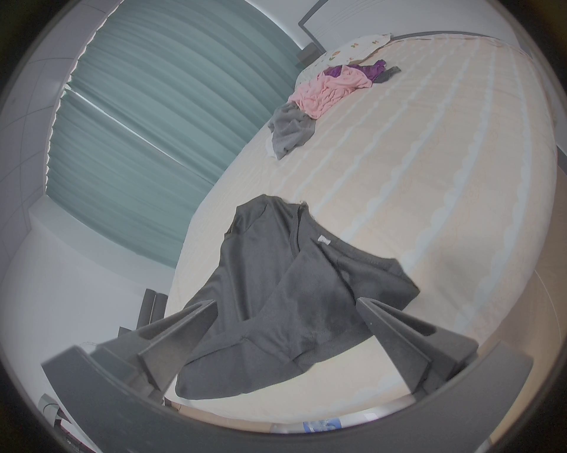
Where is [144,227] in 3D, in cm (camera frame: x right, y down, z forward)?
(-191.9, 0.5, 166.1)

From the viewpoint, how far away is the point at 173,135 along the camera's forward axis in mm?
1168

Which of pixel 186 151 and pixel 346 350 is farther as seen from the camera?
pixel 186 151

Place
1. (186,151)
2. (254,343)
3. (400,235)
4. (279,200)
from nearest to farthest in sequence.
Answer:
1. (400,235)
2. (254,343)
3. (279,200)
4. (186,151)

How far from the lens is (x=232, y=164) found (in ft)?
3.82

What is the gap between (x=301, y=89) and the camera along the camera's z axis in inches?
16.91

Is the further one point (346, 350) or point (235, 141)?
point (235, 141)

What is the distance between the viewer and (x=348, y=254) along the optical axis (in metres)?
0.17

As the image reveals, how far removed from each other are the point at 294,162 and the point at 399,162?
25.8 cm

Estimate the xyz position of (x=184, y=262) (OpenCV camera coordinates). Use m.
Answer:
(-0.575, 0.204, 0.782)

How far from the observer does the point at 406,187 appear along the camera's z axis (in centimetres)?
15.3

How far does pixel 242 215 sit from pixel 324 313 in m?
0.33

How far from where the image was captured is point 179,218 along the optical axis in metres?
1.77

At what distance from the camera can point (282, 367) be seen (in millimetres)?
144

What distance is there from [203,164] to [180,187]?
40.9 cm

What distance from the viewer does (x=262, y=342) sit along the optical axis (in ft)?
0.60

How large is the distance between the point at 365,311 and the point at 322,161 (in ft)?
0.95

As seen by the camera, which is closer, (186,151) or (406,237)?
(406,237)

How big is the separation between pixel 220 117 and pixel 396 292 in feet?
5.70

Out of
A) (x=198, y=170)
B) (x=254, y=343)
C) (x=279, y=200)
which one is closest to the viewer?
(x=254, y=343)

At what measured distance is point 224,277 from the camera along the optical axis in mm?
344

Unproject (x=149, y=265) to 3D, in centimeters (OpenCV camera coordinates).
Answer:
(-206.6, 59.9, 185.9)

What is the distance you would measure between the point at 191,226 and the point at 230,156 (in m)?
0.84
